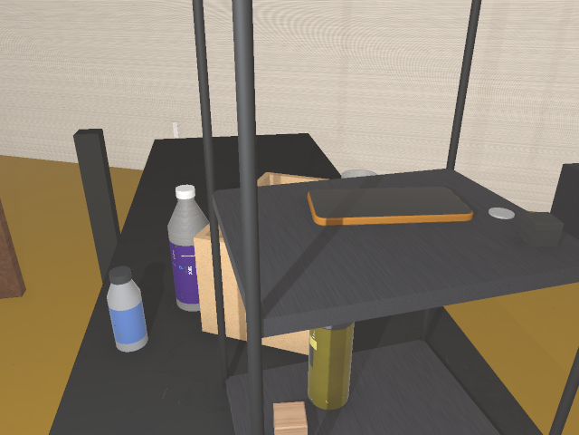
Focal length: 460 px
Find how much deeper the bottle at (184,246) is than the phone at (386,206) in this image. Answer in cm.
by 28.1 cm
How far from the bottle at (184,246) is the spot at pixel (58,430)? Answer in cm.
I'd say 29.7 cm.
Depth difference? the can at (330,365) vs. the coin at (501,213). Answer in cm.
Close to 8.8 cm.
Compute the depth of the spot at pixel (318,382) in camera coordinates. Answer in cm.
The camera is 56.4 cm from the spot at pixel (318,382).
How far would I have to move to get from the can at (330,365) to the phone at (386,206) in a straight line? Answer in cm.
approx 21.2 cm
I'm wondering how far the coin at (501,213) is from the spot at pixel (232,180). Answer in cm.
The distance is about 98.9 cm.
